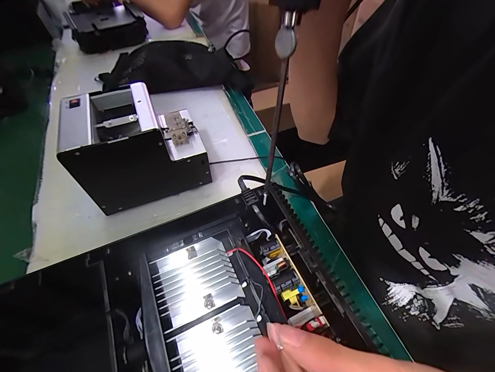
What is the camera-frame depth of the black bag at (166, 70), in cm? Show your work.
Edges: (98, 76), (253, 83)
Actual size across the view ≈ 35.8 cm
Size in pixels = √((253 - 98)² + (83 - 76)²) = 155 px
Focal length ≈ 250 px
Distance from the camera = focal length · actual size / size in pixels = 250 · 35.8 / 155 = 57.7 cm
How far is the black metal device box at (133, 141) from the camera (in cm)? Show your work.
Edges: (58, 160), (191, 118)
Actual size across the view ≈ 22.5 cm
Size in pixels = √((191 - 58)² + (160 - 118)²) = 139 px
Distance from the camera = focal length · actual size / size in pixels = 250 · 22.5 / 139 = 40.5 cm
